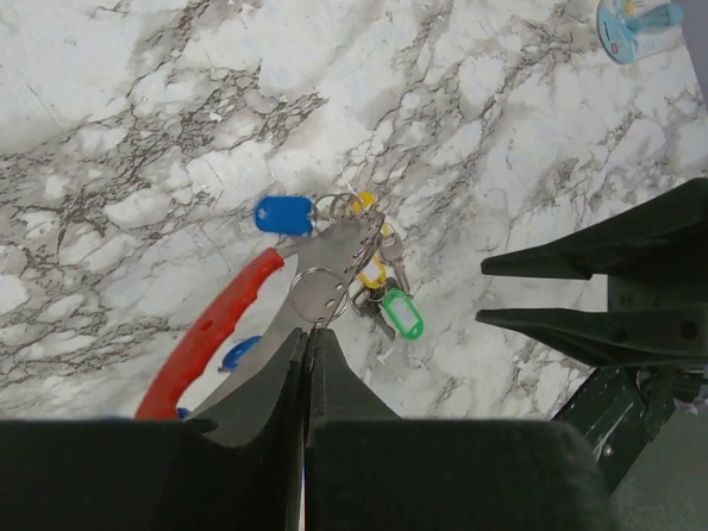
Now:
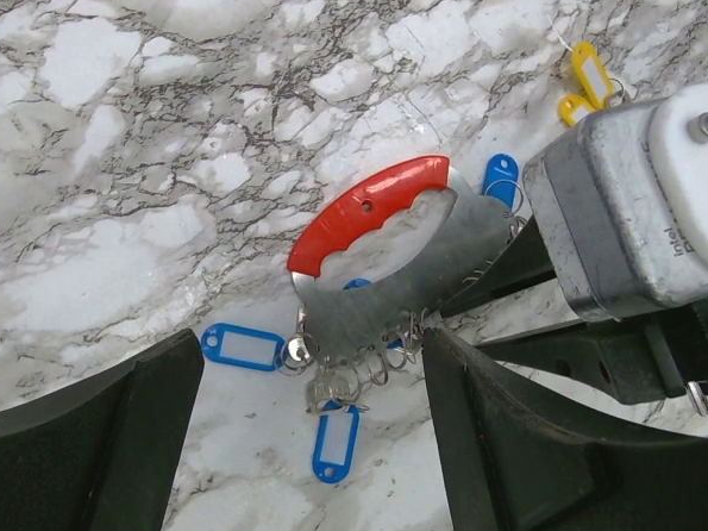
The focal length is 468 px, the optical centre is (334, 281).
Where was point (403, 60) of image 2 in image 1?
[202, 193]
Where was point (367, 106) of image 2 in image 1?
[160, 235]
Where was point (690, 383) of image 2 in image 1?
moved
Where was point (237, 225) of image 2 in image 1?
[7, 348]
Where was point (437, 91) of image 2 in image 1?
[231, 224]
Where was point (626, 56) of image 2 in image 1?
[401, 204]
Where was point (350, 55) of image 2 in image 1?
[148, 185]
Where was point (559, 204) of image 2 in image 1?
moved
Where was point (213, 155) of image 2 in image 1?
out of view
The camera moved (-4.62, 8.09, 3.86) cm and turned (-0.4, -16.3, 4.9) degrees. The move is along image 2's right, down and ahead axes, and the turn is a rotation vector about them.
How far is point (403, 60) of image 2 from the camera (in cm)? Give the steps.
Match in image 1: (202, 193)
Lens distortion: small
Without the rotation = (202, 193) rotated by (0.4, 16.3, -4.9) degrees = (331, 199)
Disparity in y = 199 - 60 = 139 px
Pixels from centre = 199 - 281 = -82 px
Depth = (focal length * move down - pixels from centre * move ahead) / disparity = (468 * 8.09 - (-82) * 3.86) / 139 = (3786.12 - (-316.52)) / 139 = 4102.64 / 139 = 29.5 cm
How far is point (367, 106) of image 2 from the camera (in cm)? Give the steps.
Match in image 1: (160, 235)
Lens distortion: small
Without the rotation = (160, 235) rotated by (0.4, 16.3, -4.9) degrees = (297, 243)
Disparity in y = 243 - 106 = 137 px
Pixels from centre = 243 - 281 = -38 px
Depth = (focal length * move down - pixels from centre * move ahead) / disparity = (468 * 8.09 - (-38) * 3.86) / 137 = (3786.12 - (-146.68)) / 137 = 3932.8 / 137 = 28.7 cm
